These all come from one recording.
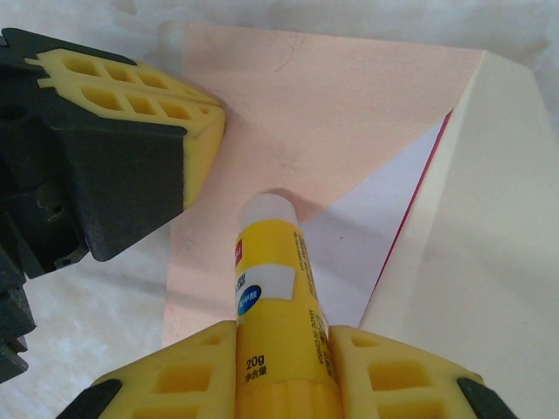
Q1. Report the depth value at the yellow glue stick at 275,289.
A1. 9.4 cm

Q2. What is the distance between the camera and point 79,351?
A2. 21.5 cm

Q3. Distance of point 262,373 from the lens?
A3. 7.5 cm

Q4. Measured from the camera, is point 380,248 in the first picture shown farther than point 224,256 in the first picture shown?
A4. No

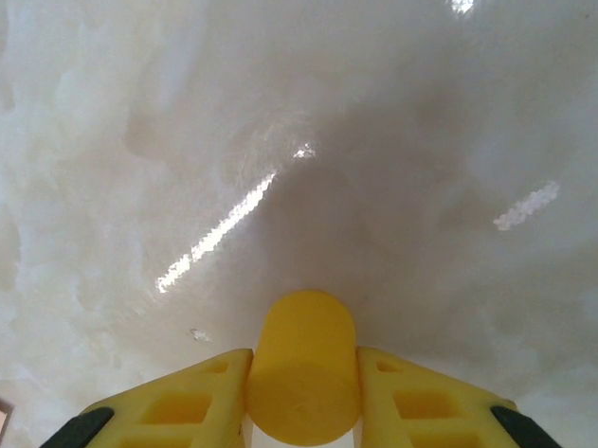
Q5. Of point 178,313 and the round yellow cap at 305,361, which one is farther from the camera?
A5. Point 178,313

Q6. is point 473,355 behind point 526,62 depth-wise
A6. Yes

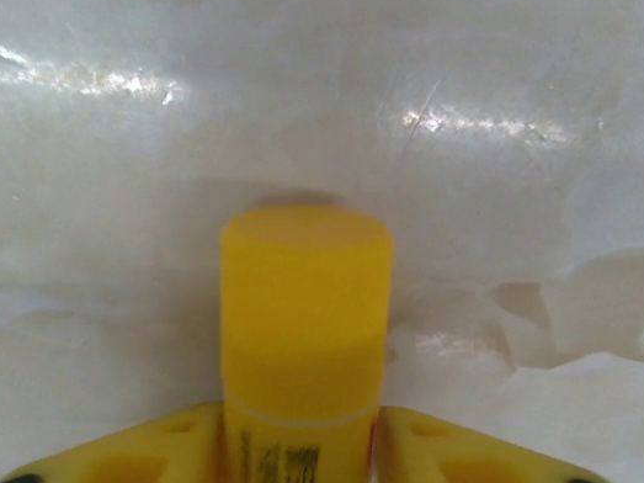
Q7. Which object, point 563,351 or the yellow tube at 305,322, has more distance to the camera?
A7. Point 563,351

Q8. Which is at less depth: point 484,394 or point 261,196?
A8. Point 261,196

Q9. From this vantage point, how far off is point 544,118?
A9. 8.5 cm

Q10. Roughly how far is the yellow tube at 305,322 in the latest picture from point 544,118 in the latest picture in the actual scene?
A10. 5.5 cm

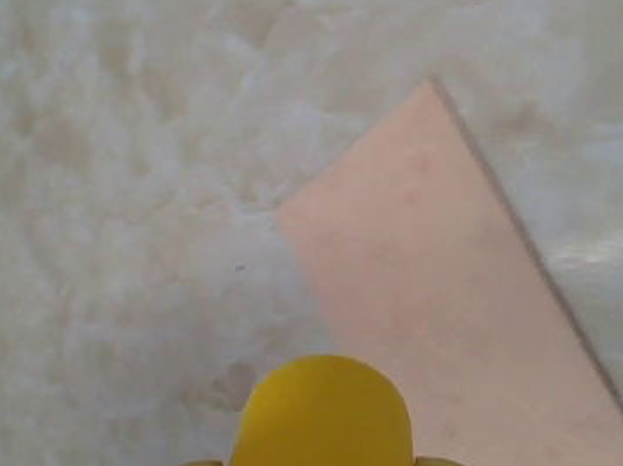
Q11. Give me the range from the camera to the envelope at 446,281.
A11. 28.2 cm

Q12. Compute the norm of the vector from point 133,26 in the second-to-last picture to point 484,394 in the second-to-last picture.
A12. 9.6 cm

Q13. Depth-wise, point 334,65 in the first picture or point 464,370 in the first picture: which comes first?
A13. Point 464,370 in the first picture

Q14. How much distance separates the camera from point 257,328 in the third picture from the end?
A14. 10.4 cm

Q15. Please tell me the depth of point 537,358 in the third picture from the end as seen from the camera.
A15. 9.1 cm

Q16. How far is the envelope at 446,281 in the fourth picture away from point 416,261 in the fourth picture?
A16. 1.6 cm

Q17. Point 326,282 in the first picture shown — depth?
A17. 14.5 cm

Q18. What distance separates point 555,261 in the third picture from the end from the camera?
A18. 8.2 cm

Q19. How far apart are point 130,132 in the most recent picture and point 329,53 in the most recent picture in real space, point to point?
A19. 16.5 cm

